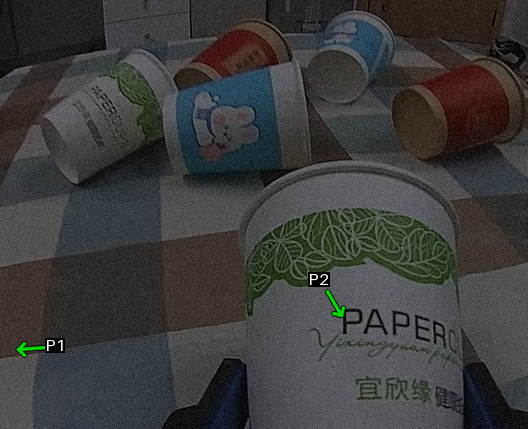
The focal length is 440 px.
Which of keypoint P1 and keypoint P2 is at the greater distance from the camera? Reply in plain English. I think keypoint P1.
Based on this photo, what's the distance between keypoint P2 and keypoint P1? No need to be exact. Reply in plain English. I get 17 centimeters.
